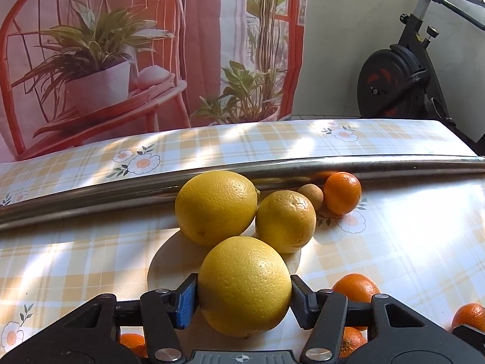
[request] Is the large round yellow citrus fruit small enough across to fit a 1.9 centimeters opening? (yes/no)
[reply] no
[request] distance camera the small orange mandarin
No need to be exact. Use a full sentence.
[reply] The range from the camera to the small orange mandarin is 20 centimeters.
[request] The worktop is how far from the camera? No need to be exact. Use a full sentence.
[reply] The range from the camera to the worktop is 18 centimeters.
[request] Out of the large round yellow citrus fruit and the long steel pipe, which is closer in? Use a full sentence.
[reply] Weighing the large round yellow citrus fruit against the long steel pipe for camera distance, the nearer is the large round yellow citrus fruit.
